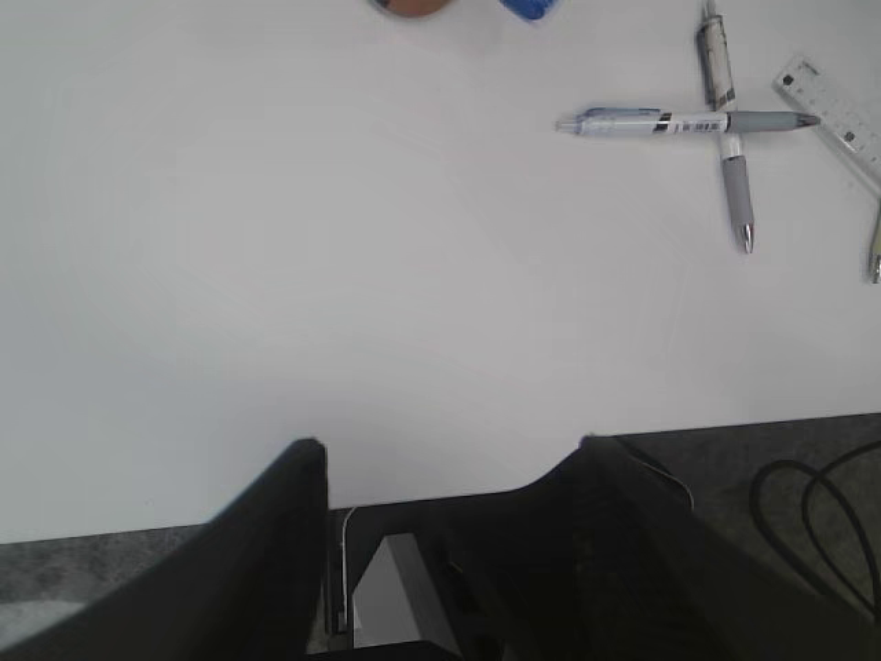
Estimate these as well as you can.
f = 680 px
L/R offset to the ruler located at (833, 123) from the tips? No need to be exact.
23 centimeters right
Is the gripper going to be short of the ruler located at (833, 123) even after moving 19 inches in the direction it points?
no
